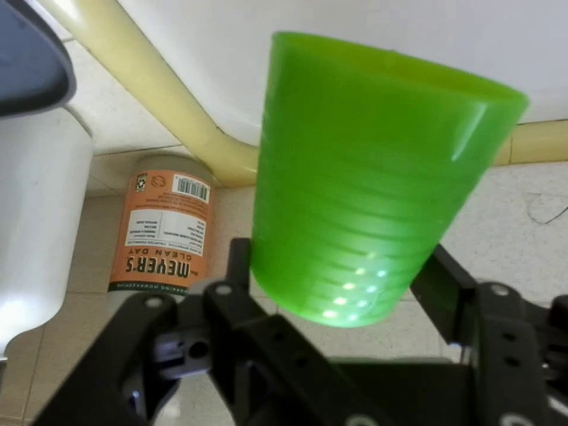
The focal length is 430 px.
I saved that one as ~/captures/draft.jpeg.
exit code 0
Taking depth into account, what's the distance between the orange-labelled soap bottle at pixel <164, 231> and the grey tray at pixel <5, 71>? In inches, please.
6.0 inches
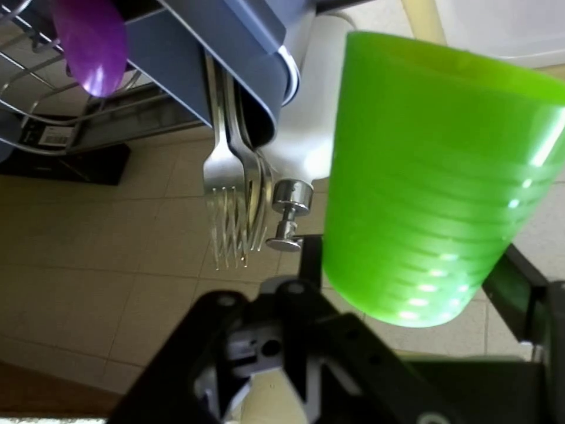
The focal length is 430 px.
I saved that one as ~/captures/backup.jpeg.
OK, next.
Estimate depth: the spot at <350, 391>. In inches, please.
3.2 inches
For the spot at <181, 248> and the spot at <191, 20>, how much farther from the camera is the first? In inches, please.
14.9 inches
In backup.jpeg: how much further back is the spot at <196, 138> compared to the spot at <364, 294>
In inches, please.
20.4 inches
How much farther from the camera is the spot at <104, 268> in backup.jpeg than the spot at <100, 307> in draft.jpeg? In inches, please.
10.6 inches
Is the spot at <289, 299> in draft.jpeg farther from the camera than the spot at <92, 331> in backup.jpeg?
no
